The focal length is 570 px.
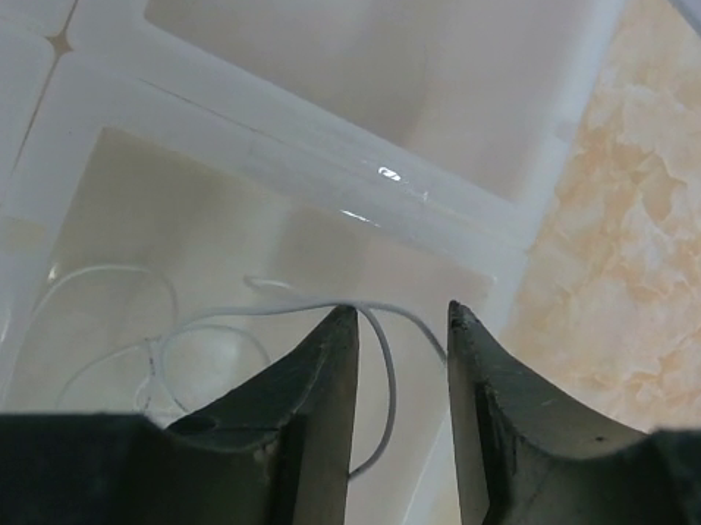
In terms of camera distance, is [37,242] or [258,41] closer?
[37,242]

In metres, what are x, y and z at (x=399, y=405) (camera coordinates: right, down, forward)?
(0.014, 0.041, 0.166)

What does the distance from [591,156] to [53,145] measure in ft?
0.756

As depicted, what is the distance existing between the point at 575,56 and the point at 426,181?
59 millimetres

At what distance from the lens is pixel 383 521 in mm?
160

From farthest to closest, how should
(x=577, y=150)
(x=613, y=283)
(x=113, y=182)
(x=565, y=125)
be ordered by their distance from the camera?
(x=613, y=283)
(x=577, y=150)
(x=113, y=182)
(x=565, y=125)

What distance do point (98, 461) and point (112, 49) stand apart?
0.095m

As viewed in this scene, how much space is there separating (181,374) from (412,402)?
0.087 m

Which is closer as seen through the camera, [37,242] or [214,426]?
[214,426]

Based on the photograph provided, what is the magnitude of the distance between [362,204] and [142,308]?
0.098 meters

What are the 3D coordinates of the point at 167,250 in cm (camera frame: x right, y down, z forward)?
(-6.0, -0.4, 19.5)

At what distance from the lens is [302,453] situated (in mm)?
72

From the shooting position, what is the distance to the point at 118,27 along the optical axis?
10.8 cm

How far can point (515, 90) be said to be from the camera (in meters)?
0.165

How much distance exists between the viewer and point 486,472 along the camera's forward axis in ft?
0.249

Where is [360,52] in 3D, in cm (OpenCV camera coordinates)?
(0.4, -7.7, 20.7)

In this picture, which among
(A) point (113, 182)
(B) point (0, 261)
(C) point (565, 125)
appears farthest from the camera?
(A) point (113, 182)

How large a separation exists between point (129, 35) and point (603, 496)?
109 millimetres

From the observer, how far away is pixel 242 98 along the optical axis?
119 mm

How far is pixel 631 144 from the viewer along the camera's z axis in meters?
0.271

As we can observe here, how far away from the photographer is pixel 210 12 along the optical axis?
186mm

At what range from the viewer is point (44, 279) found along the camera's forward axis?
113mm

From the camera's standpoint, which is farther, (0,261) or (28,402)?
(28,402)
